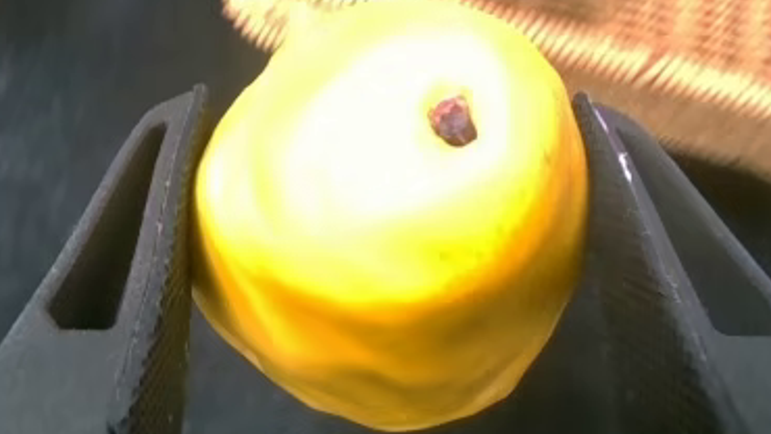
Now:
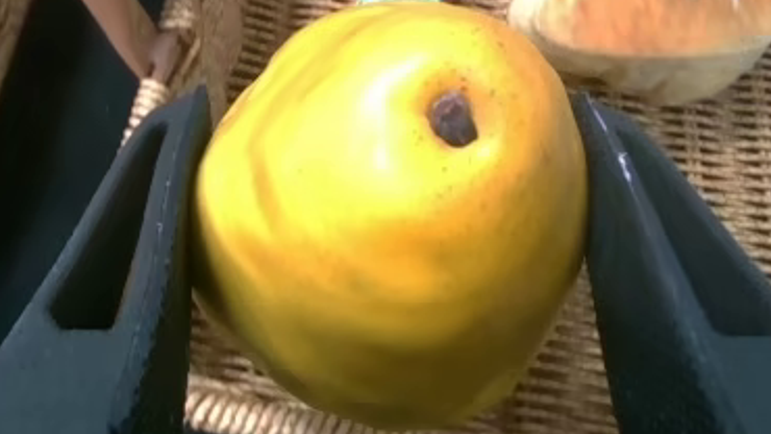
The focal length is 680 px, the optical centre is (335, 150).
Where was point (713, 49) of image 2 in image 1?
out of view
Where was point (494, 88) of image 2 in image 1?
moved
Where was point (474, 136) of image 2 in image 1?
moved
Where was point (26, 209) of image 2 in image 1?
out of view
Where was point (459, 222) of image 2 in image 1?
moved
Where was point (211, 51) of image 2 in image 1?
out of view
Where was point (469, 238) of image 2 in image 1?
moved
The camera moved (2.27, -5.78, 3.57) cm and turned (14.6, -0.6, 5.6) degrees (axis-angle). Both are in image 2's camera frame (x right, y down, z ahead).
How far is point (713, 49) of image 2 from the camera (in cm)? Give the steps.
Same point in image 1: out of view, so can't triangulate
Depth by eye: about 21.6 cm
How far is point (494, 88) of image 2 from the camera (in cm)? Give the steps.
Same point in image 1: it moved, so can't triangulate
Depth by eye: about 9.7 cm
